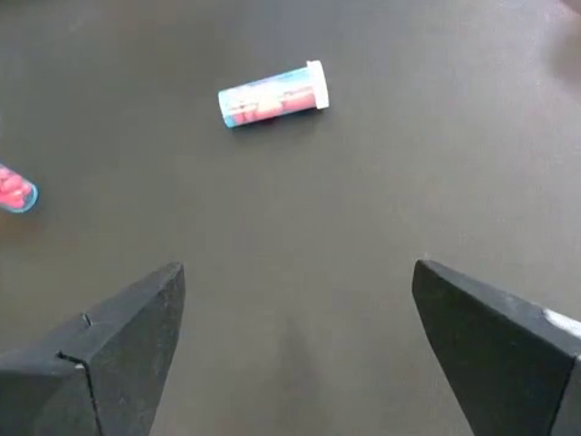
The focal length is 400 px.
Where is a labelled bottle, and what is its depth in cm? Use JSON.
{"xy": [274, 93], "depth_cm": 23.0}
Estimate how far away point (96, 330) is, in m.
0.069
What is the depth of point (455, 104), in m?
0.226
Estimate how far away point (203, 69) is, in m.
0.270
